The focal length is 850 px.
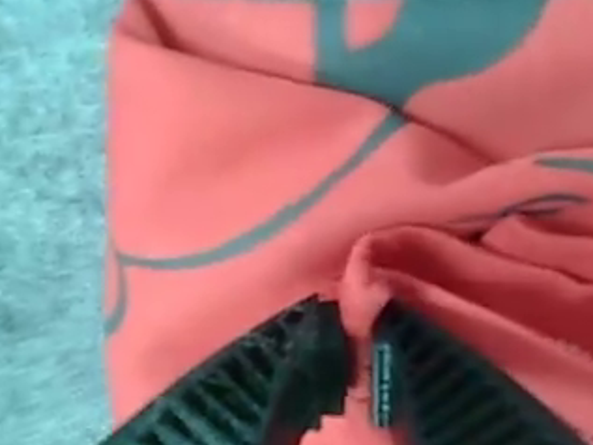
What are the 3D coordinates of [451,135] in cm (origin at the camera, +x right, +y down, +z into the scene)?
(2.4, -1.3, 12.9)

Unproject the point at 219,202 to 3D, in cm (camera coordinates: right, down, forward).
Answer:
(-1.2, -0.3, 13.4)

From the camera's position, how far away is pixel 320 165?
129 millimetres

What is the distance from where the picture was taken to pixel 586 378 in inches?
5.04

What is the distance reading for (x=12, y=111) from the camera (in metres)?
0.15

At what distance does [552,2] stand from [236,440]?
7.4 cm

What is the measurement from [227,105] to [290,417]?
0.05 meters

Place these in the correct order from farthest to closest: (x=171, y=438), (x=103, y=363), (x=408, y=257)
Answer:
(x=103, y=363), (x=408, y=257), (x=171, y=438)

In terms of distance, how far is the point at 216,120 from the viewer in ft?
0.42

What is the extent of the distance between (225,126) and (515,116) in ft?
0.14

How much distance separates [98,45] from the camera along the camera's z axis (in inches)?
5.54

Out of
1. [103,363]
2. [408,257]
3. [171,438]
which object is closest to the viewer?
[171,438]

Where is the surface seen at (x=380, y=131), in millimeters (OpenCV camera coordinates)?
(13, -14, 127)

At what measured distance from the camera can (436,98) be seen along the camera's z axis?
0.412ft

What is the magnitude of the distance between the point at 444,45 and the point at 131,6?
0.05 m

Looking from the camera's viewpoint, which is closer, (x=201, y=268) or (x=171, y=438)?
(x=171, y=438)

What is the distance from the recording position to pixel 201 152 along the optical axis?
132 millimetres

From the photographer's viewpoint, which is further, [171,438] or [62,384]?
[62,384]

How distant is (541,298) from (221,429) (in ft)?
0.19

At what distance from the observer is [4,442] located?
0.593 feet

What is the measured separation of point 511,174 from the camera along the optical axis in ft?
0.41

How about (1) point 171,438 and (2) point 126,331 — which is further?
(2) point 126,331

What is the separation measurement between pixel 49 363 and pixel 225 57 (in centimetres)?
7.5
